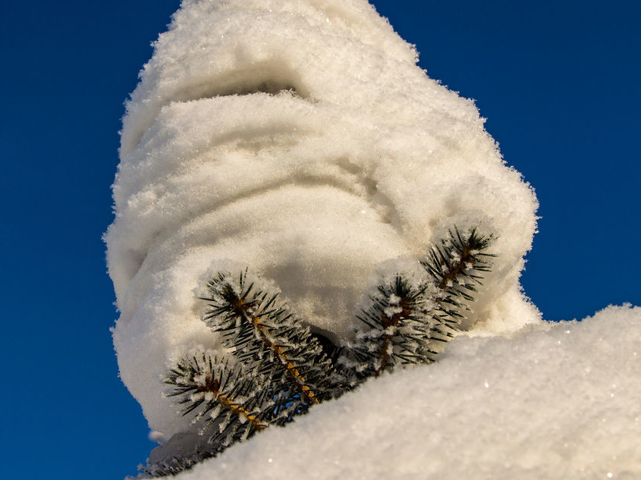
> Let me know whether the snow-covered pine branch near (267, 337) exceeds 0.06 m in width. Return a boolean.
False
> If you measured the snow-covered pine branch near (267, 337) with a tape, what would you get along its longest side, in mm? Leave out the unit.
110
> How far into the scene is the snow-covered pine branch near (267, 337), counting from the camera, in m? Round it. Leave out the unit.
0.48
